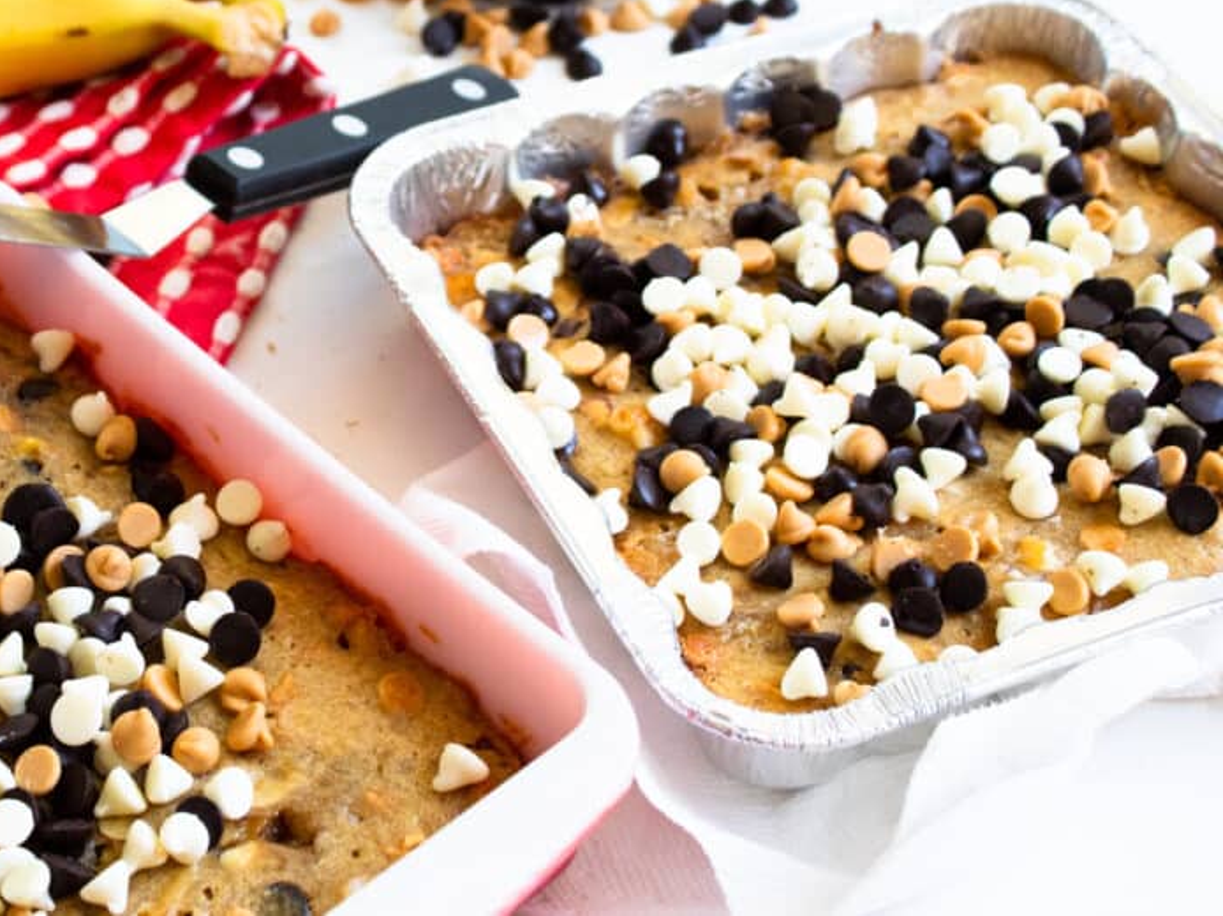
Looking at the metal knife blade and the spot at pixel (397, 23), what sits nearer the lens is the metal knife blade.
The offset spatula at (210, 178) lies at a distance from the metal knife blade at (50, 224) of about 0.052 m.
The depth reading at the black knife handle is 0.773 m.
